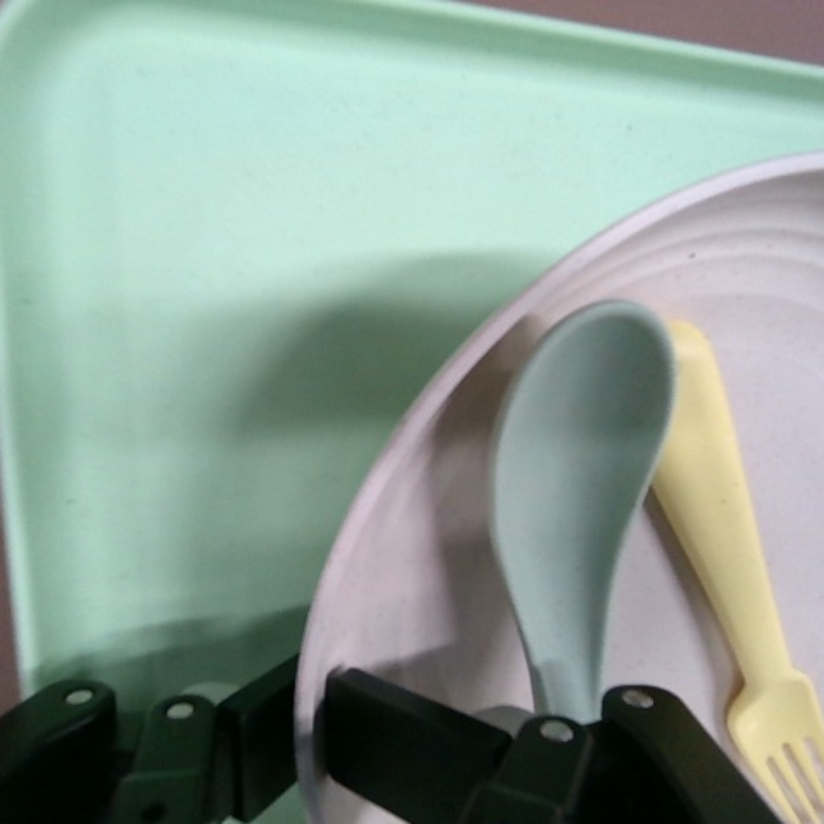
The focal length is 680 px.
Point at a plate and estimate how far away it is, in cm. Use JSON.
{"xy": [800, 259], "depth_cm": 13.9}
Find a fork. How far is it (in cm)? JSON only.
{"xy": [775, 721], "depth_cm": 17.5}
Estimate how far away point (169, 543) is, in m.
0.14
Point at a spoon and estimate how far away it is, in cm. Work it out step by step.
Pixel: (589, 403)
Endpoints: (527, 657), (612, 302)
Apparent size = sqrt((612 - 527)**2 + (657 - 302)**2) = 365 px
True size ~ 6.8 cm
Distance from the camera = focal length * true size / apparent size = 680 * 6.8 / 365 = 12.7 cm
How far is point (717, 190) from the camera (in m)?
0.11
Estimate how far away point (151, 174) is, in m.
0.14
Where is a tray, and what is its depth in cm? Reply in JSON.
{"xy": [253, 209], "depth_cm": 14.4}
